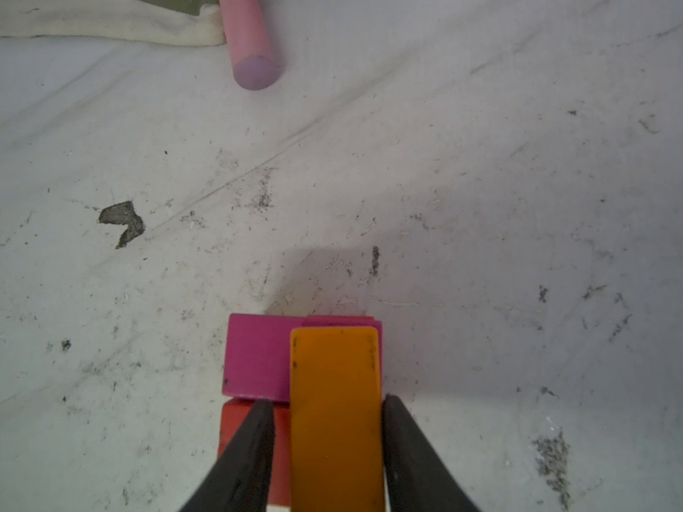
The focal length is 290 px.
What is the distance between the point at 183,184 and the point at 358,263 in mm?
115

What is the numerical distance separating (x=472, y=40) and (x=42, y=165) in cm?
28.5

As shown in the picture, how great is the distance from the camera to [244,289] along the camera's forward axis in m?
0.16

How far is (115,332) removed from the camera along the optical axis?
157mm

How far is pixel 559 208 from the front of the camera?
158 mm

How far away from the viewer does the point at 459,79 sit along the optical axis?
0.17m

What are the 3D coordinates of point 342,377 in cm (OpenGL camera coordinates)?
(0.0, -3.5, -9.1)

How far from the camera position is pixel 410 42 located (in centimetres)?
17.8

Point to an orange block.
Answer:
(334, 412)

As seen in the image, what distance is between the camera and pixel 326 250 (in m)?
0.16

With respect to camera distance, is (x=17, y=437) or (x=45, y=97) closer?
(x=17, y=437)

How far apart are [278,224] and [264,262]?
2.2cm

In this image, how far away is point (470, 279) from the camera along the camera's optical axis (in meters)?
0.15

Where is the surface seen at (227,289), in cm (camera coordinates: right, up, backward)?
(-6.4, -1.7, -15.8)

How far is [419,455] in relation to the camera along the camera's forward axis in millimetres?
70

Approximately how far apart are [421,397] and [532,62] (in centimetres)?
18.7

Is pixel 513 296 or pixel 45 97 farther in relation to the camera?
pixel 45 97
